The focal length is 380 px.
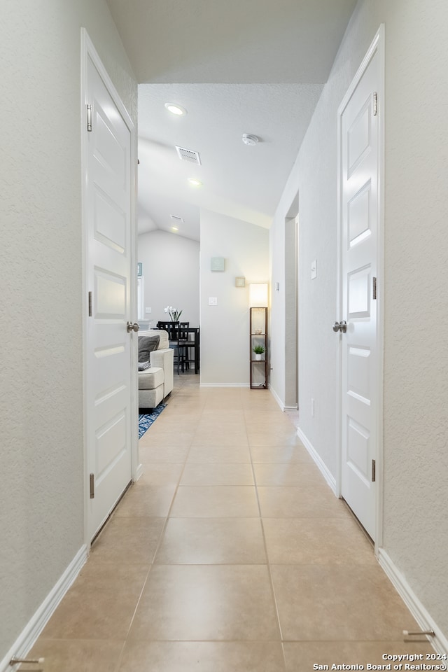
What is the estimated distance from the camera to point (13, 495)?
993 millimetres

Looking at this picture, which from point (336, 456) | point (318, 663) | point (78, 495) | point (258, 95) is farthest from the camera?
point (258, 95)

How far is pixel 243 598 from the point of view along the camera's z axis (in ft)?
4.06

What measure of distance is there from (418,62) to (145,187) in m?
5.05

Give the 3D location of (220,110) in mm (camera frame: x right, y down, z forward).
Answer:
(-30, -1731, 2916)

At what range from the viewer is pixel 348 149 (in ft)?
6.09

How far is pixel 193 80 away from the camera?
2301mm

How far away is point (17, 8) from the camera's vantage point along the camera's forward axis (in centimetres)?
101

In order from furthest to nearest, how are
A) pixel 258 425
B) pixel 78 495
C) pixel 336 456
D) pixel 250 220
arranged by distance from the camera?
pixel 250 220, pixel 258 425, pixel 336 456, pixel 78 495

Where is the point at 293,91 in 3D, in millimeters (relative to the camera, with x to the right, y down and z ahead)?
(463, -1626, 2527)

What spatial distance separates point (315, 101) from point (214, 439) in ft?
8.42

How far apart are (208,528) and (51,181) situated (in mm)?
1503

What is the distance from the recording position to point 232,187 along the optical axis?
4.55 metres

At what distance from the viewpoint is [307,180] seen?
2.88 meters

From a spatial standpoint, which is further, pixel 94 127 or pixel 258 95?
pixel 258 95

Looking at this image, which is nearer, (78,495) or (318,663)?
(318,663)

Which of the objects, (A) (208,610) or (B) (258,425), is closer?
(A) (208,610)

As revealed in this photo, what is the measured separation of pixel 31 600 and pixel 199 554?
62 cm

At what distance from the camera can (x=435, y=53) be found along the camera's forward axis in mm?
1065

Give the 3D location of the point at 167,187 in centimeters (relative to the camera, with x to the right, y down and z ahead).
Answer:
(-80, -209, 538)

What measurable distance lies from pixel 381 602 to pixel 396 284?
1.04 m

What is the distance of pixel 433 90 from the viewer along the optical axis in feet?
3.51

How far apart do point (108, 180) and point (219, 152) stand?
2.25 m
